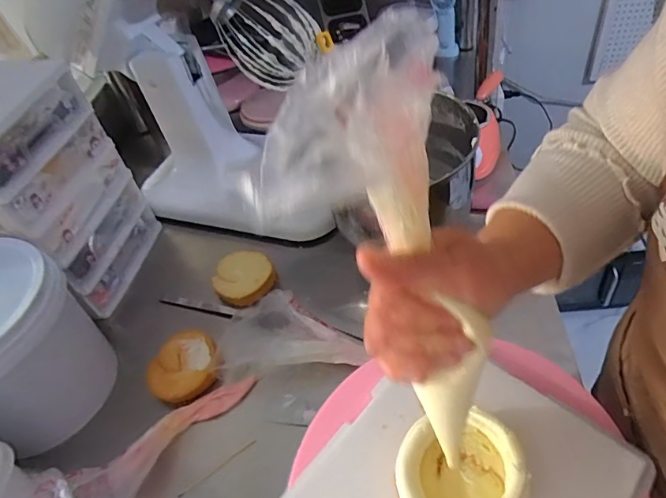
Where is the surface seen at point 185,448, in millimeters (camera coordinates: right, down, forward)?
(-169, 235, 597)

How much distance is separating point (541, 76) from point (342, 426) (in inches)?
41.29

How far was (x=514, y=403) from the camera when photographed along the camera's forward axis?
0.408 meters

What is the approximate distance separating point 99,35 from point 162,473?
1.923 feet

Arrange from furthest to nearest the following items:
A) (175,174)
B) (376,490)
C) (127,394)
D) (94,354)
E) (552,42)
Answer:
(552,42)
(175,174)
(127,394)
(94,354)
(376,490)

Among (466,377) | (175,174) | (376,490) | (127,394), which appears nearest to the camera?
(466,377)

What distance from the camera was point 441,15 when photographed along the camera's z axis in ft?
3.325

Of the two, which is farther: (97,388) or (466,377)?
(97,388)

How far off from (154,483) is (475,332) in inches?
18.72

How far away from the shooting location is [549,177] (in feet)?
1.119

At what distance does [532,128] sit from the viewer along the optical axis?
3.359ft

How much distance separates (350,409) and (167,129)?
1.834ft

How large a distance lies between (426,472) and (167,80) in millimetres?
651

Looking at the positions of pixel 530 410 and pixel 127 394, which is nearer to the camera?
pixel 530 410

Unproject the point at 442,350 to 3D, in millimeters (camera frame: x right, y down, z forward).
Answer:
(64, 58, 266)

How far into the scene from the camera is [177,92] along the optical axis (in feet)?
2.475

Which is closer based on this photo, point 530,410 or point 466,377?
point 466,377

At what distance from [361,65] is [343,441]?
0.326 m

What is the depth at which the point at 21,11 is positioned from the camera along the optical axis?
2.956ft

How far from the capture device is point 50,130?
0.656 m

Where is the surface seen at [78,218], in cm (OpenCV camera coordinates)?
(-34.1, -4.3, 70.2)

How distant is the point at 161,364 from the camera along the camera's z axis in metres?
0.656

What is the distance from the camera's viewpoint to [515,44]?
41.39 inches
